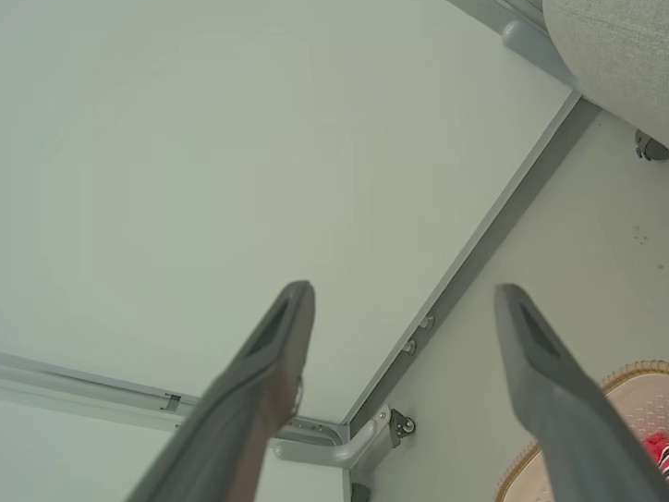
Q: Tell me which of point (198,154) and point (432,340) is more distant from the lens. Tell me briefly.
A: Point (432,340) is the farther one.
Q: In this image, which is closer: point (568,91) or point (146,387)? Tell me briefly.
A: The closer one is point (568,91).
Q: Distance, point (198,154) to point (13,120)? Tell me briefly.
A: Close to 27.1 centimetres.
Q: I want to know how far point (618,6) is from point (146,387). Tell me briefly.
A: I'd say 109.8 centimetres.
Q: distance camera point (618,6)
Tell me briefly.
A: Somewhere near 28.8 centimetres.
